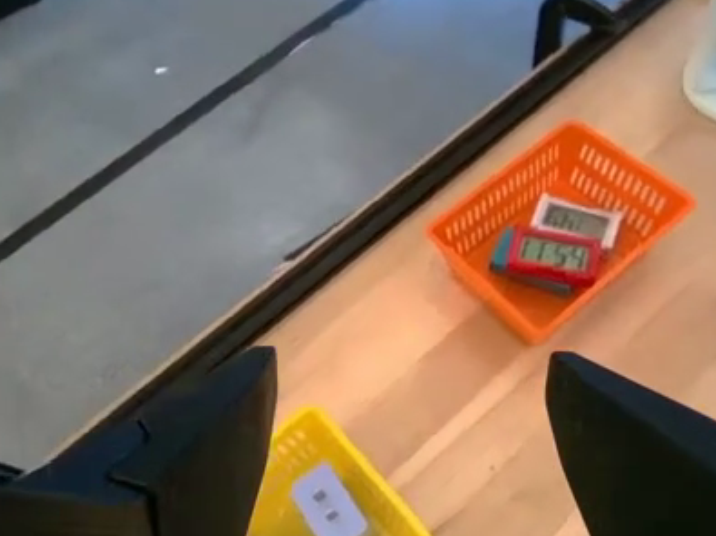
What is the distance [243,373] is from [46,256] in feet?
5.91

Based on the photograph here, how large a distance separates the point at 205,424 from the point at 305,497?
0.936 ft

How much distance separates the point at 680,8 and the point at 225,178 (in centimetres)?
134.6

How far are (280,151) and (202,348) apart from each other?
4.490 ft

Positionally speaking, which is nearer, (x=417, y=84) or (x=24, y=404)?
(x=24, y=404)

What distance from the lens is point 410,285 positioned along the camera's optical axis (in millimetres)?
461

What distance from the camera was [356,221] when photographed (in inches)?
19.00

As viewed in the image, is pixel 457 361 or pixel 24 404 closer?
pixel 457 361

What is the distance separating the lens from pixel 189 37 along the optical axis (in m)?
2.11

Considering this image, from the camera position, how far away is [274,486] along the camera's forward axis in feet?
1.25

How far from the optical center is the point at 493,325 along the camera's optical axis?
43.4cm

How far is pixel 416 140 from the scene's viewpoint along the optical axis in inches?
66.58

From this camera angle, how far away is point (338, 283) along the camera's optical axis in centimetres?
47.2

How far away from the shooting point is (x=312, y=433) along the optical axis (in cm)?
37.1

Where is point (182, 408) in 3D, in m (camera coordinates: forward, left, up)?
(0.079, 0.024, -0.019)

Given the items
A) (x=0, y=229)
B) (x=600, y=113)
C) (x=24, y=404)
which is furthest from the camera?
(x=0, y=229)

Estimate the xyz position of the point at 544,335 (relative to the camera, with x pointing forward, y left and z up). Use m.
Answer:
(0.388, -0.123, -0.045)

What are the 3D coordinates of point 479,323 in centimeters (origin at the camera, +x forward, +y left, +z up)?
(43.6, -9.0, -4.1)

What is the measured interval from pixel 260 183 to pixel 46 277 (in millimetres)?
651

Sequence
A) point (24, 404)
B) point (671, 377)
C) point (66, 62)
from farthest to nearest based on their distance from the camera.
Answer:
point (66, 62) > point (24, 404) > point (671, 377)

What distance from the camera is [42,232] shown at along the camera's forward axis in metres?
1.72

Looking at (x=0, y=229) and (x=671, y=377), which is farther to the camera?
(x=0, y=229)

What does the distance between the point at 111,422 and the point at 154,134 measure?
160.7 centimetres
